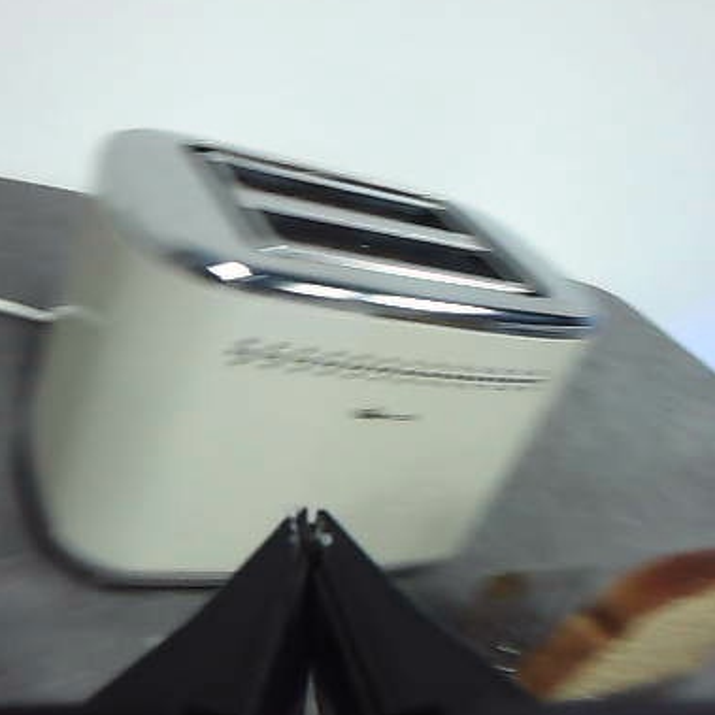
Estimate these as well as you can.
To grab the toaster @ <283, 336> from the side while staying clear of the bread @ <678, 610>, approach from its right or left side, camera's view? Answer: left
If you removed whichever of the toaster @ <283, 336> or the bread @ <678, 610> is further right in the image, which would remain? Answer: the toaster
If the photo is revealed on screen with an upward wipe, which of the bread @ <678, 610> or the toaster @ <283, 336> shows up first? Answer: the bread
